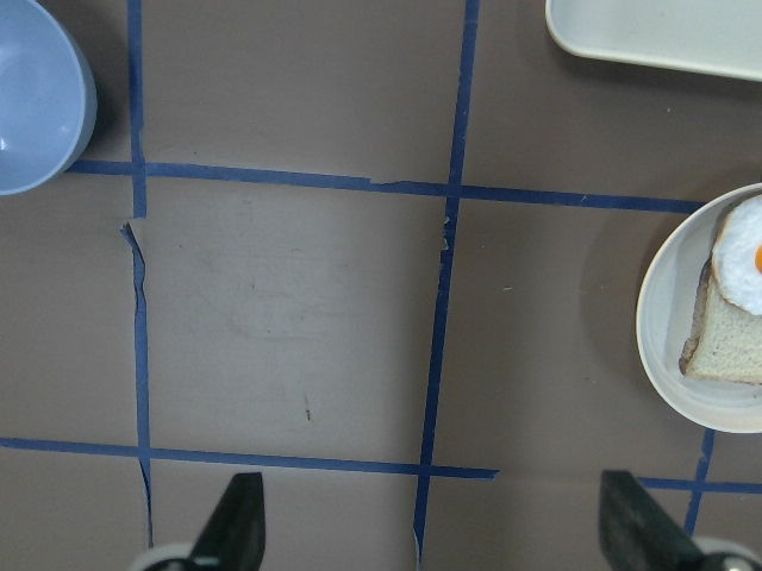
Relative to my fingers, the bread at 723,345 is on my right.
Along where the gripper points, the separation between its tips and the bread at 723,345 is 27.1 centimeters.
